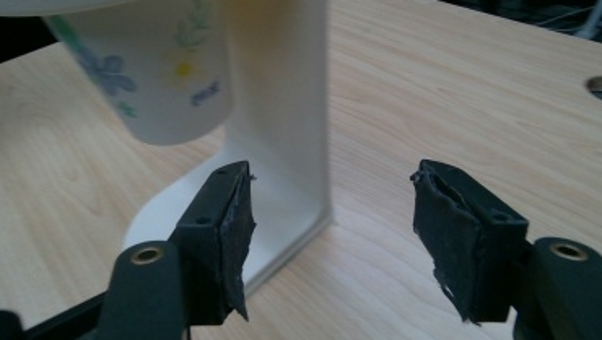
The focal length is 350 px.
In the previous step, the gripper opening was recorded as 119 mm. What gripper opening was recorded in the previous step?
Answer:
119 mm.
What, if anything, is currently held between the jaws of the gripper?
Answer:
The gripper is not holding anything, as its jaws are open and the space between them is empty.
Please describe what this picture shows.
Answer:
The picture shows an open black gripper above a light wood-grain surface, with a white stand and a white cup decorated with a floral pattern at the upper left.
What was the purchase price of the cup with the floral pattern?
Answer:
The photo cannot show its price.
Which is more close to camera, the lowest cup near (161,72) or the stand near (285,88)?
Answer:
The lowest cup, I think.
